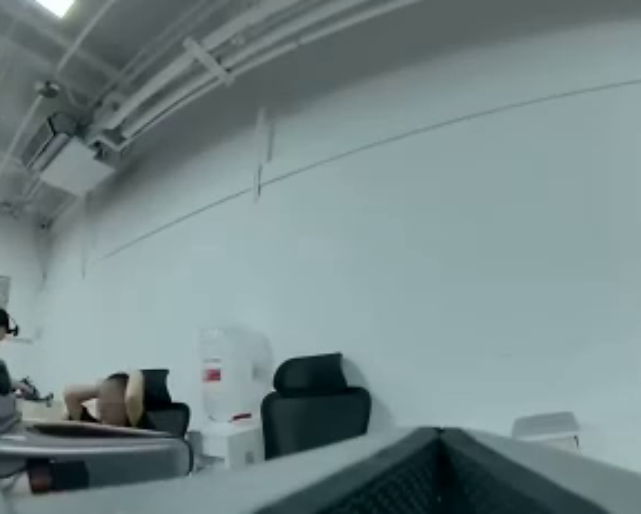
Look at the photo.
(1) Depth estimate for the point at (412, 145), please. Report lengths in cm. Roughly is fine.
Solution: 152
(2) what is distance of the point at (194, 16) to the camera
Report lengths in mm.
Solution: 2134
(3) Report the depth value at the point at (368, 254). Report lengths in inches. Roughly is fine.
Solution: 59
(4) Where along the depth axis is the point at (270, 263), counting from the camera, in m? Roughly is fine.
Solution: 1.84
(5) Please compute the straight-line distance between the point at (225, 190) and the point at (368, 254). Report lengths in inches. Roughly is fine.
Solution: 46
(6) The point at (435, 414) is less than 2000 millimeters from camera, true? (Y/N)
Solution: Y
